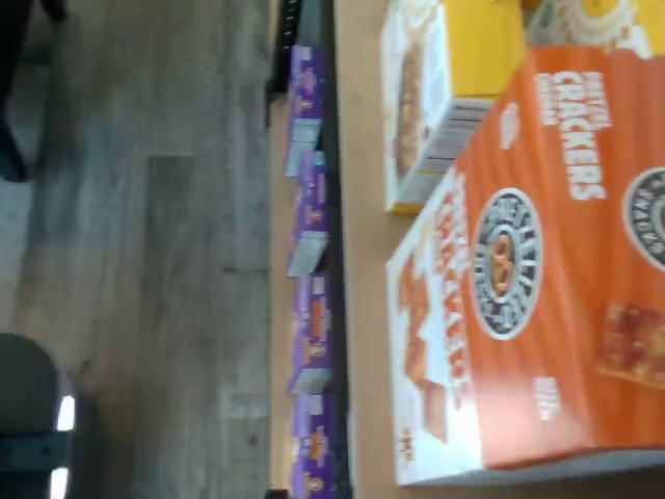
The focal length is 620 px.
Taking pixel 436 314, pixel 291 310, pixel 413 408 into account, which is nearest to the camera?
pixel 436 314

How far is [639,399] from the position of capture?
0.180 m

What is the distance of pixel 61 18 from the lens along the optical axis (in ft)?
4.271

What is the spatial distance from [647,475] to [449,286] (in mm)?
202

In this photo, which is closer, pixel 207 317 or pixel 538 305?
pixel 538 305

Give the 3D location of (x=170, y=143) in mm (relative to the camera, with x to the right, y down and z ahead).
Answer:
(-335, -229, 1234)

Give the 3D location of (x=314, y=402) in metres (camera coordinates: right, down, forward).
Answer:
(-0.036, 0.187, 0.828)

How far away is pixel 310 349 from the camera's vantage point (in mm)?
853

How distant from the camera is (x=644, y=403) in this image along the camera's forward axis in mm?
180

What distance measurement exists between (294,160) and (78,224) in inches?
16.04

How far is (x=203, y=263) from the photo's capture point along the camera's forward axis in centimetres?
114.9

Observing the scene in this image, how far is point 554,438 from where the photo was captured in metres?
0.195

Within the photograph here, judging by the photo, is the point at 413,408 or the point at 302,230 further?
the point at 302,230

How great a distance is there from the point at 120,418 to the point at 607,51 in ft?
3.186

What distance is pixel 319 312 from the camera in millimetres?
875

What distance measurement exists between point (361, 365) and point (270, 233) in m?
0.780

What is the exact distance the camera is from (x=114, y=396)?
3.385 feet

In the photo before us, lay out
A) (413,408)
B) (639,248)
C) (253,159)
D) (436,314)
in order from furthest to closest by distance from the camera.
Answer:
(253,159)
(413,408)
(436,314)
(639,248)

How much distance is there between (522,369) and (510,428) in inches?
0.92

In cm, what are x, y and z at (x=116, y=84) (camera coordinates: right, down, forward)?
(-45.2, -35.4, 126.8)

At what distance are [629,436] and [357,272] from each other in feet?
0.822

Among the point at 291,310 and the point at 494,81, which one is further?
the point at 291,310

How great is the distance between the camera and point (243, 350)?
1101mm
